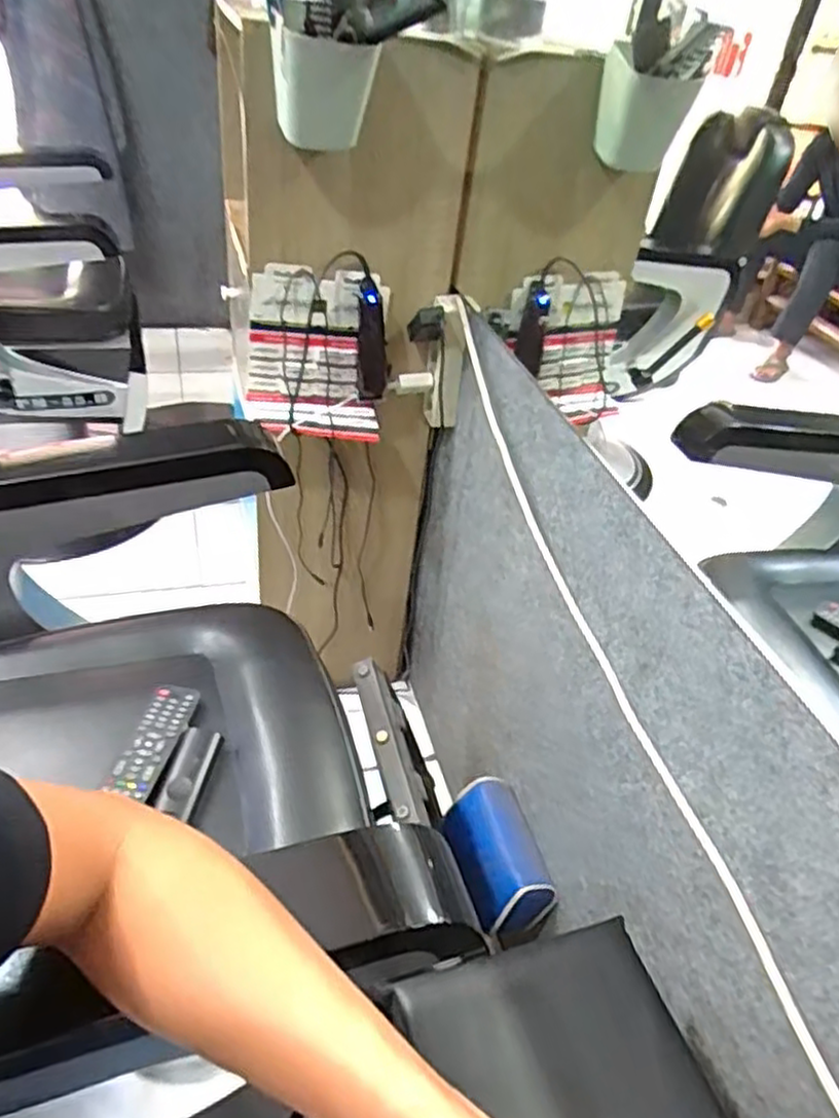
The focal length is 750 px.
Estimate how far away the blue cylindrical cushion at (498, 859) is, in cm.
105.2
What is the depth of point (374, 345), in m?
1.079
